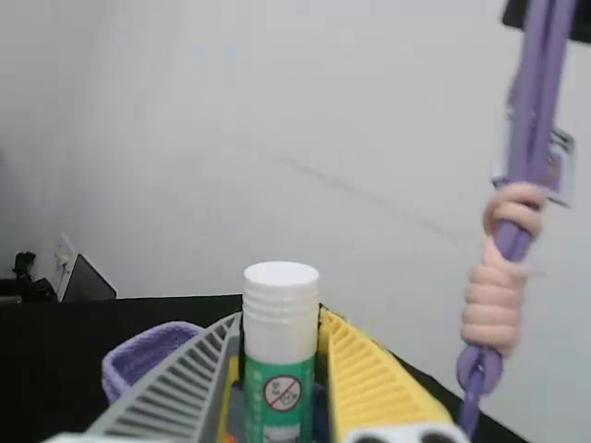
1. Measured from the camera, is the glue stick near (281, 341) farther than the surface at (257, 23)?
no
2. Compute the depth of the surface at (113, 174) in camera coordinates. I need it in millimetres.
About 1376 millimetres.
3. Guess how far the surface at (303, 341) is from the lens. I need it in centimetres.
About 12.1 centimetres from the camera.
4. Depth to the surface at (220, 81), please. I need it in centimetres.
The camera is 106.9 centimetres from the surface at (220, 81).
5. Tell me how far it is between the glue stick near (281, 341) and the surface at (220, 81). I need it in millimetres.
They're about 1037 millimetres apart.
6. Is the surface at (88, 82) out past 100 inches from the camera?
no
